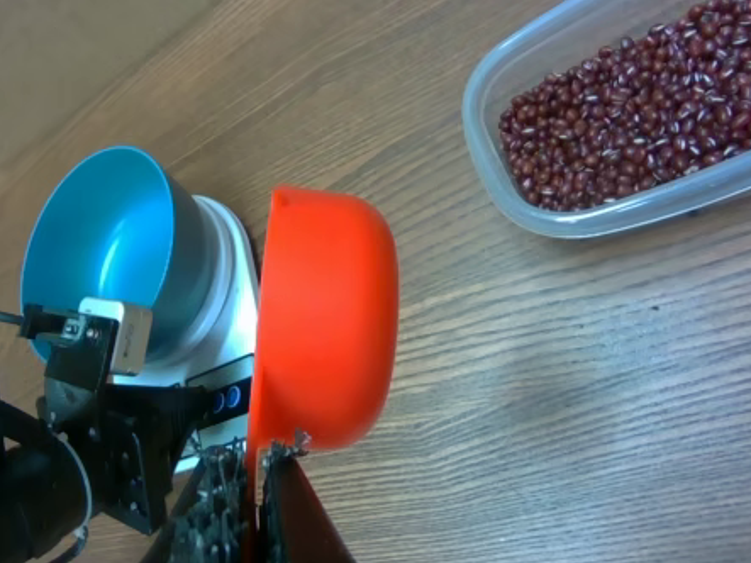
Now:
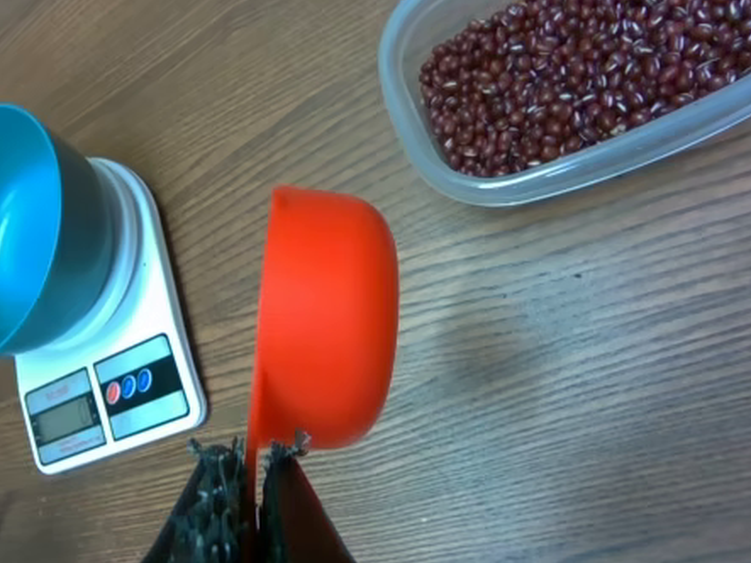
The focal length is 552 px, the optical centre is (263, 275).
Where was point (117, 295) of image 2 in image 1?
[211, 318]
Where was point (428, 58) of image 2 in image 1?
[507, 107]
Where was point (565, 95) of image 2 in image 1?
[639, 140]
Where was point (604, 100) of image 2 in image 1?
[677, 144]
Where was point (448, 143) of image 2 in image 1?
[526, 182]
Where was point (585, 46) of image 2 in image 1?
[658, 96]
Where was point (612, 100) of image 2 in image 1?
[685, 144]
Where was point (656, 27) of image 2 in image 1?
[728, 79]
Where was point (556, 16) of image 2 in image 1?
[629, 70]
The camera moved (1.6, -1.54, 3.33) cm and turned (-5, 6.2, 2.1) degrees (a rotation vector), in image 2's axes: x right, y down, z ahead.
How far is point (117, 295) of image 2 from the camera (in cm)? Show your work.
In image 1: (211, 318)
Lens distortion: small
Corrected for the turn = (211, 318) rotated by (5, -6.2, -2.1) degrees = (151, 273)
Parallax in x = 151 - 117 = 34 px
Pixels from centre = 151 - 263 = -112 px
Depth = (focal length × move right - pixels from centre × move ahead) / parallax = (552 × 1.6 - (-112) × 3.33) / 34 = (883.2 - (-372.96)) / 34 = 1256.16 / 34 = 36.9 cm
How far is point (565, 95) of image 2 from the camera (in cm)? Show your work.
In image 1: (639, 140)
Lens distortion: small
Corrected for the turn = (639, 140) rotated by (5, -6.2, -2.1) degrees = (560, 86)
Parallax in y = 86 - 95 = -9 px, too small to triangulate
Depth by eye ≈ 24.0 cm
